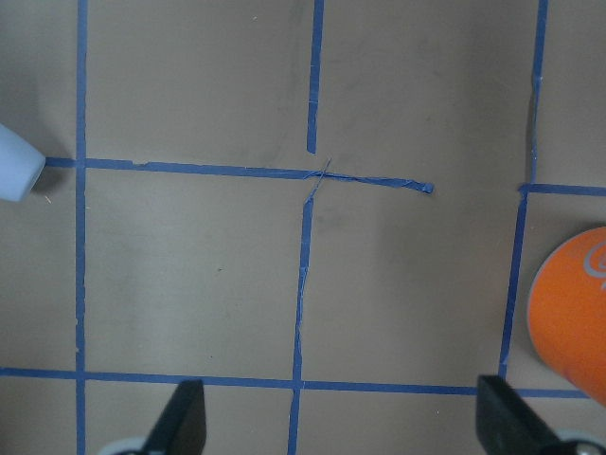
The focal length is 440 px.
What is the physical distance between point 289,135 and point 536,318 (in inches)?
12.94

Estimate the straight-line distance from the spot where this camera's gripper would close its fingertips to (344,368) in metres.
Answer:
0.36

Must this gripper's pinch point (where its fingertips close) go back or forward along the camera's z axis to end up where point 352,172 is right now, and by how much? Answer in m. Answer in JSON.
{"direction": "forward", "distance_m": 0.316}

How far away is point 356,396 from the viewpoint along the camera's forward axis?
0.51 meters

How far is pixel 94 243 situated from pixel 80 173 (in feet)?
0.25

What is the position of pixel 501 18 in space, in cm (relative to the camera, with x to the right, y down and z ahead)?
(20.6, -22.0, 45.8)

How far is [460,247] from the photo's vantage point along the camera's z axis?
49.1 cm

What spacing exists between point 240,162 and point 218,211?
0.06 meters

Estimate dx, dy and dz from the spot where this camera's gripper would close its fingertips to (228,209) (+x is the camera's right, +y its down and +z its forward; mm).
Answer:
(-94, -78, 318)

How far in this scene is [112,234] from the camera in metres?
0.48

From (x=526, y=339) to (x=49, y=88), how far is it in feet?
1.95

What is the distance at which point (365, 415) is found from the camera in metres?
0.52

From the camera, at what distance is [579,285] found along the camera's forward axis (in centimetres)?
41.4

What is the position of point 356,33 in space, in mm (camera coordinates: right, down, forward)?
(54, -203, 457)

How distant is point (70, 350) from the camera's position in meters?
0.50

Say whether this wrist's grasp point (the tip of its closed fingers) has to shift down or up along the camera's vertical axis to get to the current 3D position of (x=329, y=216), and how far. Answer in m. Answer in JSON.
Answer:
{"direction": "up", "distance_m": 0.071}

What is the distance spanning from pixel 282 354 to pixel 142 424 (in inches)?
7.23

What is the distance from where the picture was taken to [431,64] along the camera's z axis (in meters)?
0.46

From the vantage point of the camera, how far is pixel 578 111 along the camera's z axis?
1.552 ft

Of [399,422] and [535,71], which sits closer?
[535,71]

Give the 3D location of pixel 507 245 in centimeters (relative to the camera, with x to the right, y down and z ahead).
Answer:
(22.7, 1.8, 49.2)

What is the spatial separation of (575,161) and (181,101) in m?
0.43

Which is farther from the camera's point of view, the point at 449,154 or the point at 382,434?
the point at 382,434

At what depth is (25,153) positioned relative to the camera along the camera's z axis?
41.4cm

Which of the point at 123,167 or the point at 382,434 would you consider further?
the point at 382,434
